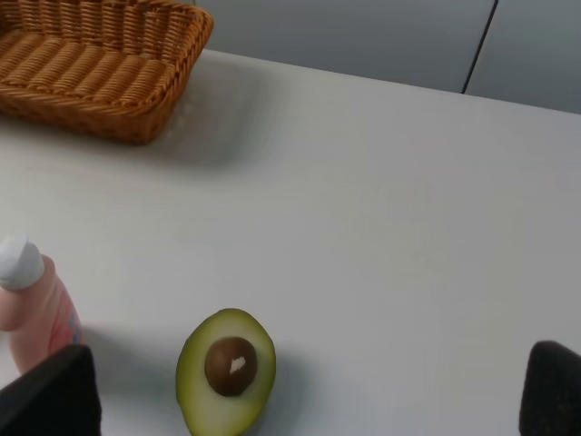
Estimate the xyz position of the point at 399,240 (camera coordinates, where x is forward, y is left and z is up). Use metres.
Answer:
(0.489, -0.099, -0.017)

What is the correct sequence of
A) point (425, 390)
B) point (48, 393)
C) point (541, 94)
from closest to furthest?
1. point (48, 393)
2. point (425, 390)
3. point (541, 94)

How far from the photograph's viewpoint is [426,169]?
55.4cm

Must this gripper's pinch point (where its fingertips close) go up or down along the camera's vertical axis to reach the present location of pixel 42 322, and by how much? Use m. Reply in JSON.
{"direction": "down", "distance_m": 0.027}

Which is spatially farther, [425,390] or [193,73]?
[193,73]

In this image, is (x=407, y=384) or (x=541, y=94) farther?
(x=541, y=94)

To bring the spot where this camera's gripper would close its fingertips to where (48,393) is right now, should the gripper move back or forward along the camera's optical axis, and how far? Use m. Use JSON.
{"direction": "back", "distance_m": 0.022}

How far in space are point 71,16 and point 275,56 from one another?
0.271 m

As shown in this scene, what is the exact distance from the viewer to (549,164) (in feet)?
1.888

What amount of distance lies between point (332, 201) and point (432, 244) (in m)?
0.099

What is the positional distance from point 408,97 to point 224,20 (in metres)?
0.286

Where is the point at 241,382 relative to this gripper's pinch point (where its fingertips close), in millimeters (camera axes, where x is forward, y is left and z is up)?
(228, 35, -71)

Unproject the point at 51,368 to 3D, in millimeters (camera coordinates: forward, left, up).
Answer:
(103, 44, -27)

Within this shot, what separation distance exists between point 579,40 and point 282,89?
0.363m

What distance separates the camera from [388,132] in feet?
1.929

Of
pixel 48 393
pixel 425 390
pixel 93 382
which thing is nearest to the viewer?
pixel 48 393

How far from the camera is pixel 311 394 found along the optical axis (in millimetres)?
388

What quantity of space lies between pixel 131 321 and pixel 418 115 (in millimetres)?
382

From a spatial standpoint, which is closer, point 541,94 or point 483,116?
point 483,116

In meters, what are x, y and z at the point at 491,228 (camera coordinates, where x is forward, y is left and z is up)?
(0.508, -0.187, -0.006)

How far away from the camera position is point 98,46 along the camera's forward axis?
628 mm

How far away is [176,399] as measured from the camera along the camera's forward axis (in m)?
0.377

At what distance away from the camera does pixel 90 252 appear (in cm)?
45.1

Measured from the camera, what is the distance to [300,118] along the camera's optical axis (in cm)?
59.0

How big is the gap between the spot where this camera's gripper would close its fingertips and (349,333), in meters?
0.310

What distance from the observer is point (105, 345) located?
39.8 cm

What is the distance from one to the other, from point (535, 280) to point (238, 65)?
397 millimetres
